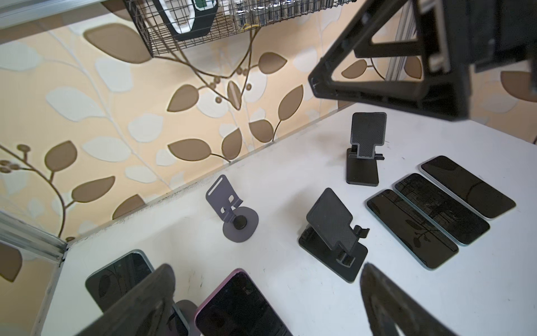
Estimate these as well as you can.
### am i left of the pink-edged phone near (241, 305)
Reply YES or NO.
NO

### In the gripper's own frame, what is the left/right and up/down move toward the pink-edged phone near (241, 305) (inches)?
1.2 to the left, then 5.9 down

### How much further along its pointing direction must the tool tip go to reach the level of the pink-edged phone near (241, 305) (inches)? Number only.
2.7

